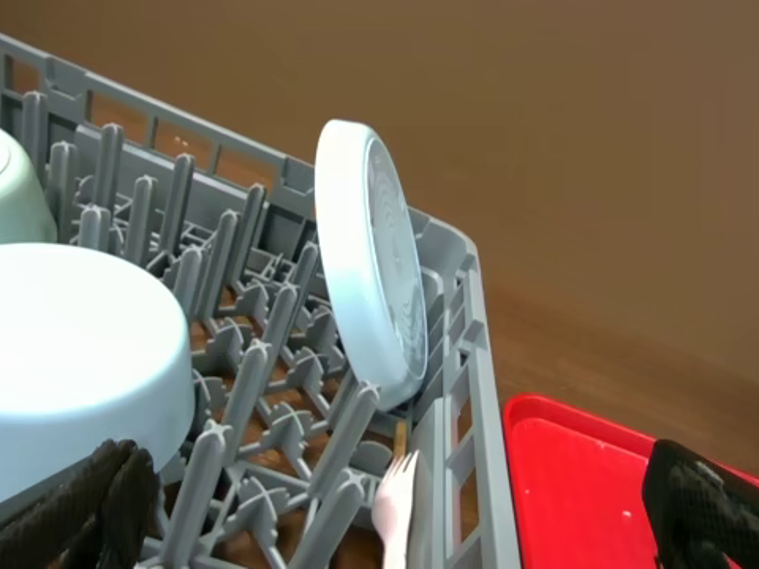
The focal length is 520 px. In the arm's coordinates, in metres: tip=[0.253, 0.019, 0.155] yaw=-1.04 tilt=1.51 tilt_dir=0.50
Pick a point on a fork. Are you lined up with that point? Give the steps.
Fork: pixel (396, 498)
Where the gripper would land if it went straight down: below the picture
Error right in the picture ≈ 0.056 m
Error up in the picture ≈ 0.103 m
Picture right, in the arm's axes = (cos(yaw), sin(yaw)) = (cos(-1.04), sin(-1.04)) = (0.506, -0.862)
Picture up, in the arm's axes = (-sin(yaw), cos(yaw)) = (0.862, 0.506)
Move = error right × picture right + error up × picture up = 0.056 × (0.506, -0.862) + 0.103 × (0.862, 0.506) = (0.117, 0.004) m
New position = tip + move = (0.253, 0.019) + (0.117, 0.004) = (0.370, 0.023) m
Distance to move = √(0.117² + 0.004²) = 0.117 m
Lined up (within 0.02 m)? 0.117 ≥ 0.02, so no
